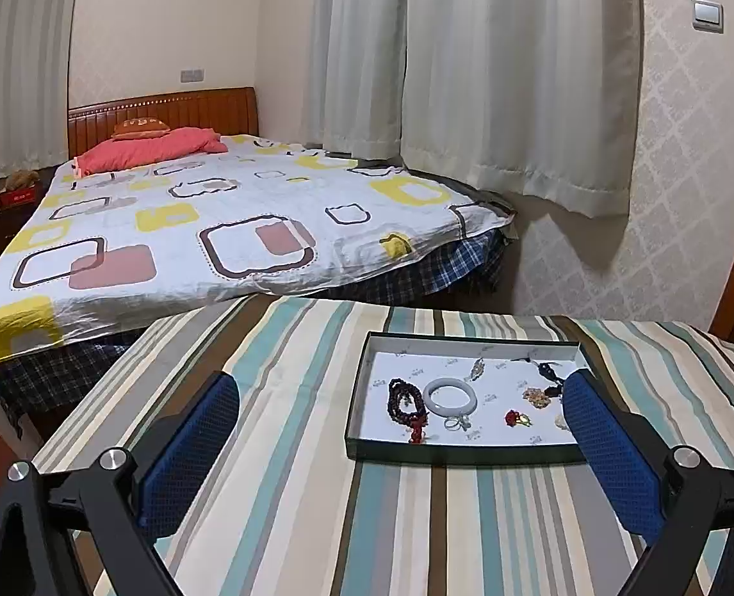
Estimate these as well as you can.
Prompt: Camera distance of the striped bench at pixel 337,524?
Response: Approximately 33.7 centimeters

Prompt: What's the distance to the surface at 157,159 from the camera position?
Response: Approximately 182.8 centimeters

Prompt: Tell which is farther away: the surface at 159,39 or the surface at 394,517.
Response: The surface at 159,39

